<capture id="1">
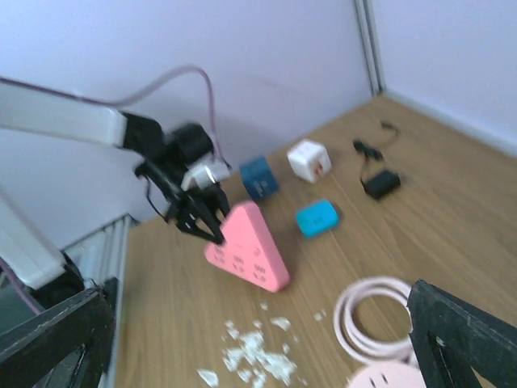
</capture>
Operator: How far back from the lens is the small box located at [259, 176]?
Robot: 0.621 m
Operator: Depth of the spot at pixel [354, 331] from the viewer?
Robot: 0.376 m
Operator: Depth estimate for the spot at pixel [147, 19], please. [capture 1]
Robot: 0.601 m
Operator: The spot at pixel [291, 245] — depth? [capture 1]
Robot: 0.531 m
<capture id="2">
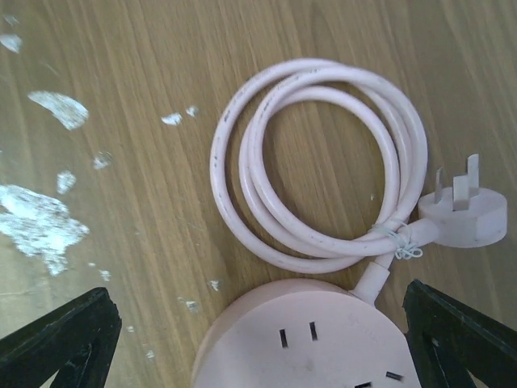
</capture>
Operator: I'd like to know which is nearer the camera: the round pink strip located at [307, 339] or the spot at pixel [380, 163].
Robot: The round pink strip located at [307, 339]
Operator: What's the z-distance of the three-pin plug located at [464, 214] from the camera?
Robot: 0.140 m
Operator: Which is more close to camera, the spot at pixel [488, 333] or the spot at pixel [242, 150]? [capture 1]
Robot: The spot at pixel [488, 333]
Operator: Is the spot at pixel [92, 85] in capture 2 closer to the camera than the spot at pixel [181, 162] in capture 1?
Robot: Yes
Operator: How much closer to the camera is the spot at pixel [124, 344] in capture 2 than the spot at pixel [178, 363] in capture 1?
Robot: 0.309 m
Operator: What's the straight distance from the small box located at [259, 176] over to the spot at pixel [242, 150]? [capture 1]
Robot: 0.213 m
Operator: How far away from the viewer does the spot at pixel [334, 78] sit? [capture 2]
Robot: 0.158 m
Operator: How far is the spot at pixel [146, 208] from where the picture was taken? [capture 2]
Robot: 0.152 m
